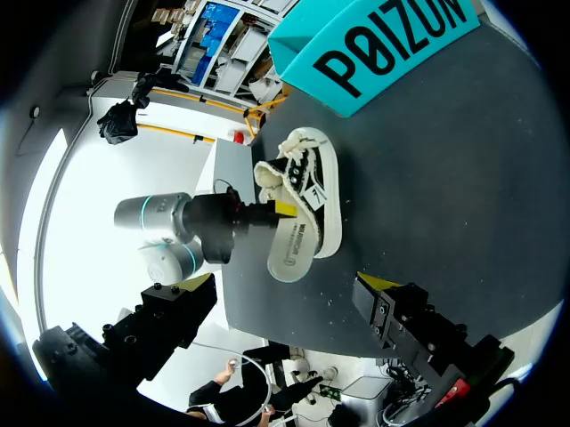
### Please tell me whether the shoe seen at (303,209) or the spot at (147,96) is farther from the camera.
The spot at (147,96).

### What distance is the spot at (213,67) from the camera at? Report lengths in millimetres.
1713 mm.

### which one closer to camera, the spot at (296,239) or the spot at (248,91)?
The spot at (296,239).

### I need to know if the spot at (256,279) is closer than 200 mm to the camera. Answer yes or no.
No.

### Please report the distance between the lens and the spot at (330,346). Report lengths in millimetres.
268 mm.

